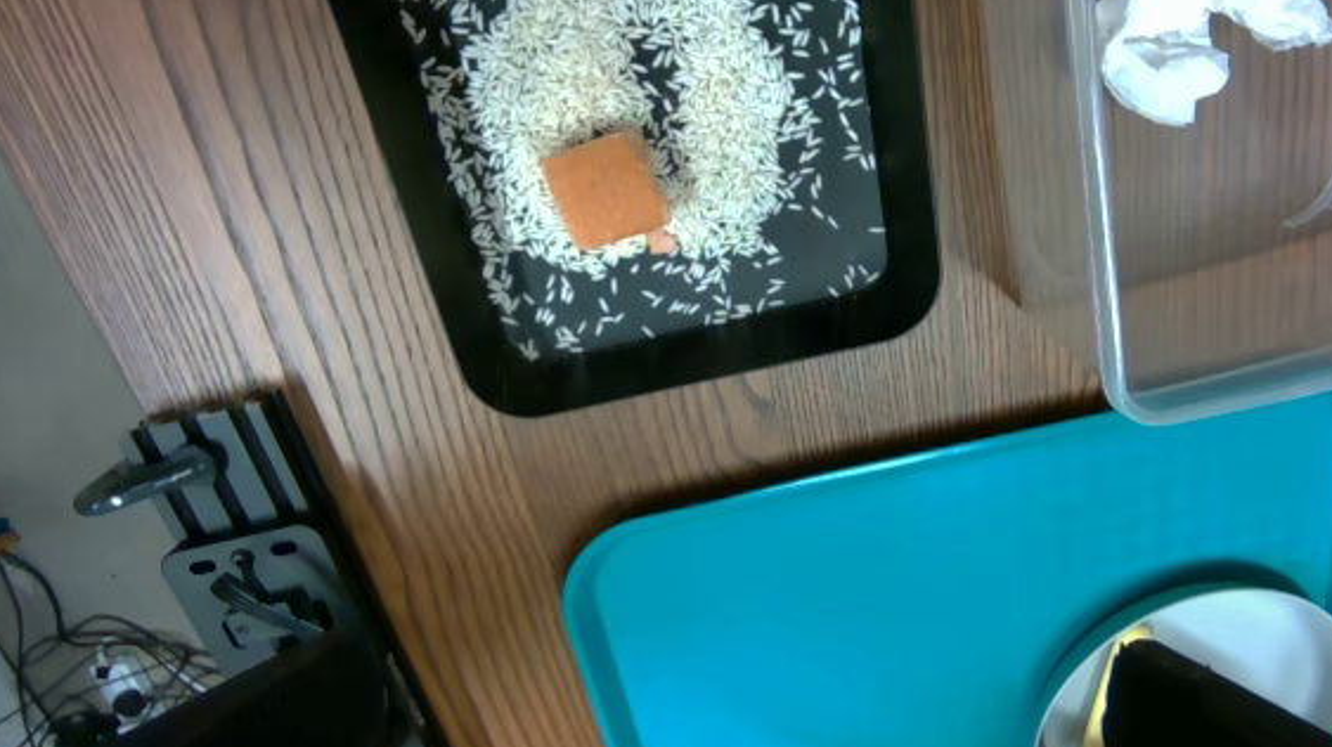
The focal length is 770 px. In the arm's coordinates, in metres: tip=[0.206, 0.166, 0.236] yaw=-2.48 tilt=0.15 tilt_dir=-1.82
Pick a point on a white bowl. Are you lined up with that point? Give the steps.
White bowl: pixel (1259, 634)
Going straight down, the gripper lands at: (676, 271)
Offset right in the image ≈ 0.312 m
Offset up in the image ≈ -0.200 m
Image right, in the arm's axes = (cos(yaw), sin(yaw)) = (cos(-2.48), sin(-2.48)) = (-0.789, -0.614)
Image up, in the arm's axes = (-sin(yaw), cos(yaw)) = (0.614, -0.789)
Move = offset right · image right + offset up · image up = 0.312 · (-0.789, -0.614) + (-0.200) · (0.614, -0.789) = (-0.369, -0.034) m
New position = tip + move = (0.206, 0.166) + (-0.369, -0.034) = (-0.163, 0.132) m
Length of the move = √((-0.369)² + (-0.034)²) = 0.371 m
Lined up (within 0.02 m)? 0.371 ≥ 0.02, so no
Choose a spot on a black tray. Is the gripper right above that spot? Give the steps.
Black tray: pixel (550, 384)
Going straight down, the gripper lands at: (676, 271)
Offset right in the image ≈ -0.054 m
Offset up in the image ≈ -0.045 m
Image right, in the arm's axes = (cos(yaw), sin(yaw)) = (cos(-2.48), sin(-2.48)) = (-0.789, -0.614)
Image up, in the arm's axes = (-sin(yaw), cos(yaw)) = (0.614, -0.789)
Move = offset right · image right + offset up · image up = -0.054 · (-0.789, -0.614) + (-0.045) · (0.614, -0.789) = (0.015, 0.069) m
New position = tip + move = (0.206, 0.166) + (0.015, 0.069) = (0.221, 0.235) m
Length of the move = √(0.015² + 0.069²) = 0.071 m
Lined up (within 0.02 m)? 0.071 ≥ 0.02, so no
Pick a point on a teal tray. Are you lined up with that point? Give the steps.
Teal tray: pixel (829, 620)
Going straight down, the gripper lands at: (676, 271)
Offset right in the image ≈ 0.074 m
Offset up in the image ≈ -0.180 m
Image right, in the arm's axes = (cos(yaw), sin(yaw)) = (cos(-2.48), sin(-2.48)) = (-0.789, -0.614)
Image up, in the arm's axes = (-sin(yaw), cos(yaw)) = (0.614, -0.789)
Move = offset right · image right + offset up · image up = 0.074 · (-0.789, -0.614) + (-0.180) · (0.614, -0.789) = (-0.169, 0.097) m
New position = tip + move = (0.206, 0.166) + (-0.169, 0.097) = (0.037, 0.263) m
Length of the move = √((-0.169)² + 0.097²) = 0.195 m
Lined up (within 0.02 m)? 0.195 ≥ 0.02, so no
